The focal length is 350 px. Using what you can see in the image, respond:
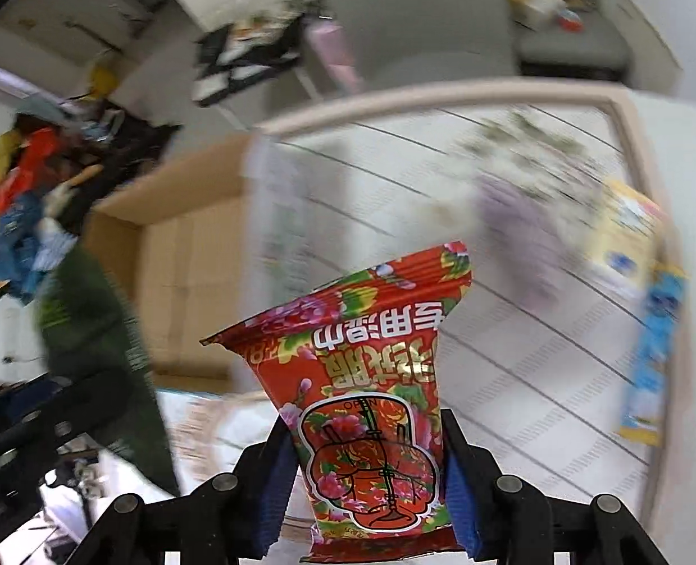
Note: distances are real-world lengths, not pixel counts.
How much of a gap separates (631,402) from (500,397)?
135 millimetres

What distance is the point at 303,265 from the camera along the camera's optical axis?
380 mm

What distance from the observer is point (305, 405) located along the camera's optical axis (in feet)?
0.329

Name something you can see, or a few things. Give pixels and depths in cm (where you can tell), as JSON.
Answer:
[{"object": "yellow tissue pack", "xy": [627, 239], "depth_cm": 22.4}, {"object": "box", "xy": [182, 283], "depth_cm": 44.1}, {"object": "long blue pack", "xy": [655, 351], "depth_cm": 21.4}, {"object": "red flowered wet-wipe pack", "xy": [362, 395], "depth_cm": 9.7}, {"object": "green pack", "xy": [92, 339]}, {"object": "lilac cloth", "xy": [514, 226], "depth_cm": 30.7}]

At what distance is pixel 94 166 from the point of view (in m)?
1.400

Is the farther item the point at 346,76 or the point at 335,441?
the point at 346,76

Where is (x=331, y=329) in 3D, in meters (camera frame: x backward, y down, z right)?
(-0.098, 0.013, -0.005)

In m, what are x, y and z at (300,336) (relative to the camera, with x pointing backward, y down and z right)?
(-0.100, 0.016, -0.014)

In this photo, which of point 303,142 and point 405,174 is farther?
point 303,142

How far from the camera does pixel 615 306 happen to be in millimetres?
255

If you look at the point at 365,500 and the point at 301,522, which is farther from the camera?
the point at 301,522

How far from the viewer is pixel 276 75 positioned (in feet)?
3.234

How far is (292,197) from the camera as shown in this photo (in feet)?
1.195

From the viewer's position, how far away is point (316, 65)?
1.433 metres

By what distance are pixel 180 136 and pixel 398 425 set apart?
2.157 meters

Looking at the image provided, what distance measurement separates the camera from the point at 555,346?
271 mm

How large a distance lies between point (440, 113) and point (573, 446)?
0.380 metres

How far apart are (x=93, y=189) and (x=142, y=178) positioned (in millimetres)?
1547
